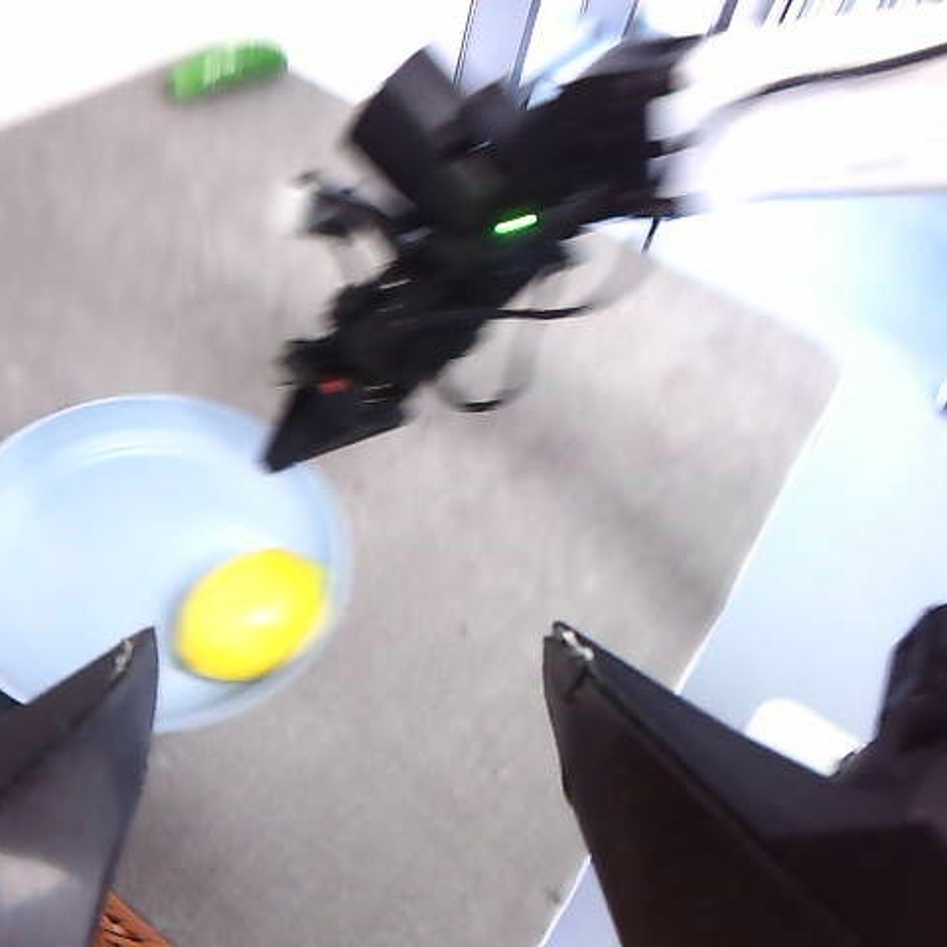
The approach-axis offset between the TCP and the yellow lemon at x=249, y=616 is 33 centimetres.
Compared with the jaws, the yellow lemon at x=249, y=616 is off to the left.
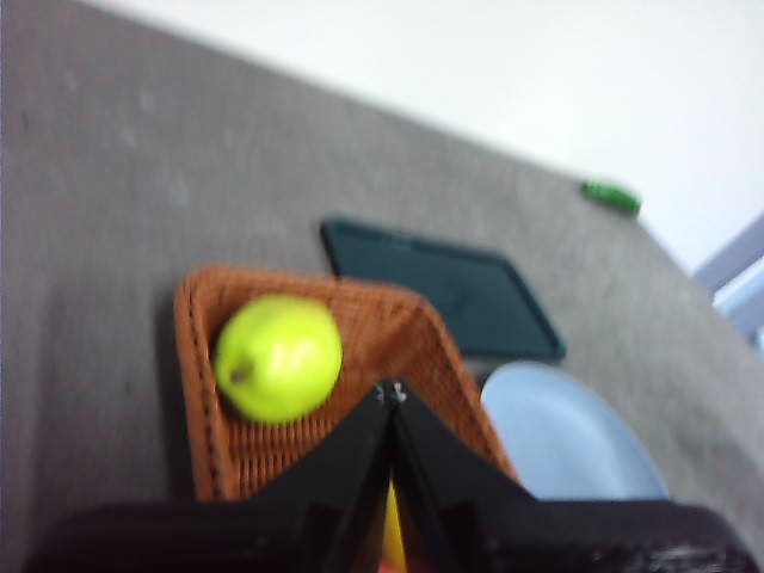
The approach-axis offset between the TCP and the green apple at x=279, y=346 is 15 centimetres.
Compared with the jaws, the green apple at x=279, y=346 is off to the left.
